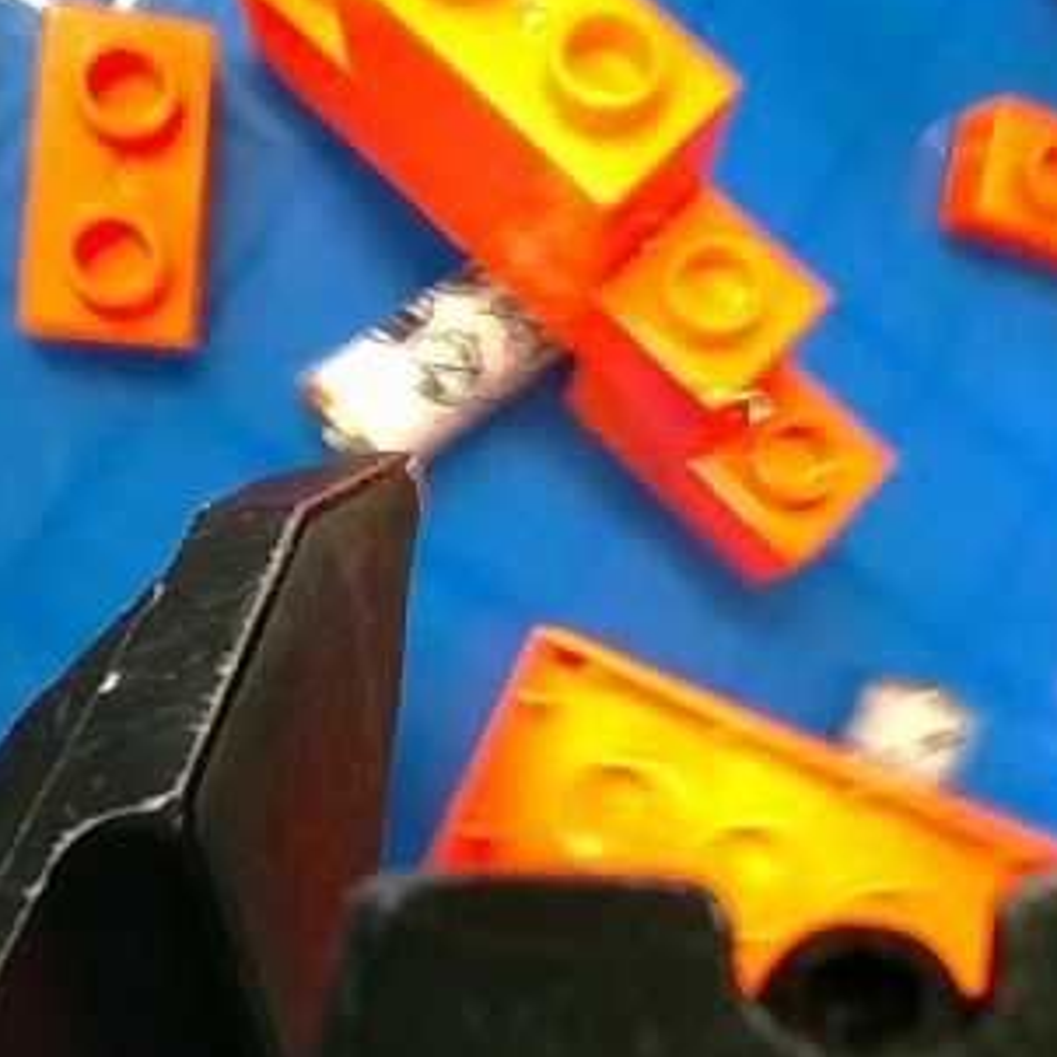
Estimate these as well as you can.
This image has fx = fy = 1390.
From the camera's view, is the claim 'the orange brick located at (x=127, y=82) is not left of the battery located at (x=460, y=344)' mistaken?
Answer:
Yes.
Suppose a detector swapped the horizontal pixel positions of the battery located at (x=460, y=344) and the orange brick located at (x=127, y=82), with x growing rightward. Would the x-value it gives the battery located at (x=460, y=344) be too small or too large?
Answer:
Too small.
